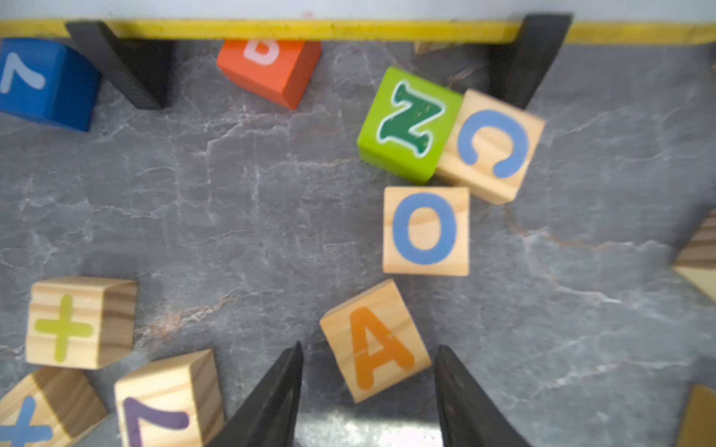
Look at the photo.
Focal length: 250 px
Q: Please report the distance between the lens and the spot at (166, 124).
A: 0.113 m
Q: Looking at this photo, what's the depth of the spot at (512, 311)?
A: 0.100 m
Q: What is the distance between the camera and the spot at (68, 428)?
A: 0.095 m
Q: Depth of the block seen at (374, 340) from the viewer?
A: 0.090 m
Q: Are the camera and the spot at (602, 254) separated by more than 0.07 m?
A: Yes
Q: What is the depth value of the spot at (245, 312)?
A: 0.106 m
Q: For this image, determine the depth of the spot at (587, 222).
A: 0.101 m
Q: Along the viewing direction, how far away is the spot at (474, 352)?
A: 0.100 m
